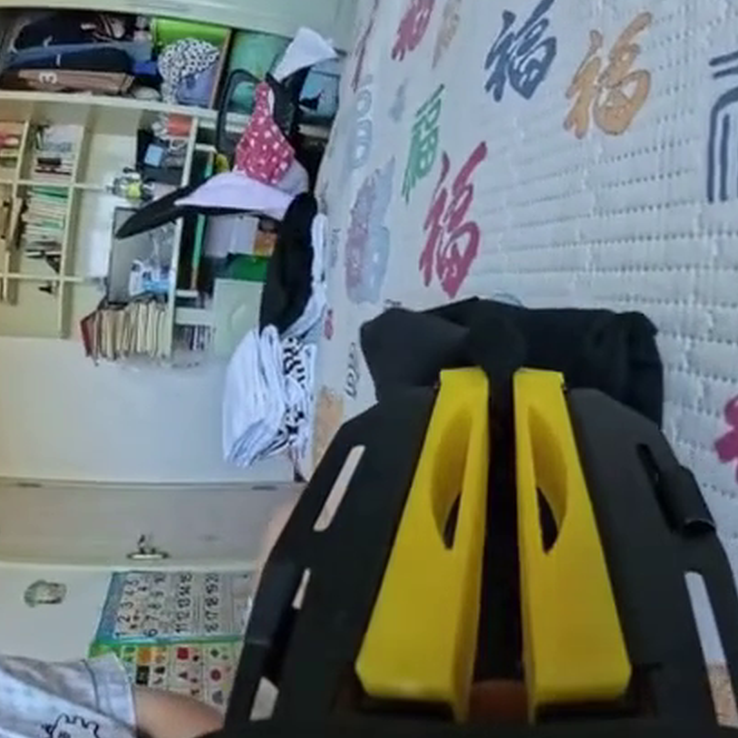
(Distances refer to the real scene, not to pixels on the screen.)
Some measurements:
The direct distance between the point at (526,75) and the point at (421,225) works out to one hundred sixty millimetres.
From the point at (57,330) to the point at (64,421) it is four hundred eighty-seven millimetres.
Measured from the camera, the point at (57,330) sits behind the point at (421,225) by two thousand one hundred fifty-three millimetres.
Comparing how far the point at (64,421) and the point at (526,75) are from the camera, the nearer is the point at (526,75).
